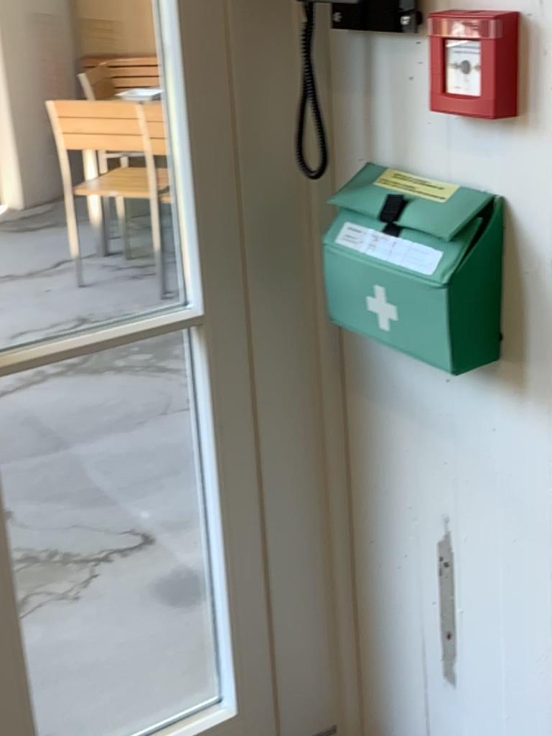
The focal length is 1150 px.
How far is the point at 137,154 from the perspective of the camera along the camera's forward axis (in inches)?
85.6

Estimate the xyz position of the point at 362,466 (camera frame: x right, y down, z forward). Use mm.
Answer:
(157, 176, 2081)

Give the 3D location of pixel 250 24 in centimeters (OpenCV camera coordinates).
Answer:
(-4, -54, 177)

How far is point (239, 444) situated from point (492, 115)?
0.75 meters

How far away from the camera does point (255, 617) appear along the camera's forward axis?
6.98 feet

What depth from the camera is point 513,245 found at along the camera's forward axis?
5.16 feet

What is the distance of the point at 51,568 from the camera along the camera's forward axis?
9.59ft

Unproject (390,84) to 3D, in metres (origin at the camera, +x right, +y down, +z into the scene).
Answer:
(0.17, -0.43, 1.73)

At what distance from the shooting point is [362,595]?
2.20 metres

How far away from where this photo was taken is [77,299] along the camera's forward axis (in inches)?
124

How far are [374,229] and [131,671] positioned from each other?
127cm

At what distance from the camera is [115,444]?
3054mm

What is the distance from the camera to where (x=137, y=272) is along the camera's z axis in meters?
2.78

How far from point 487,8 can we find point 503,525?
77cm

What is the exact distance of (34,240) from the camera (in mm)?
3334
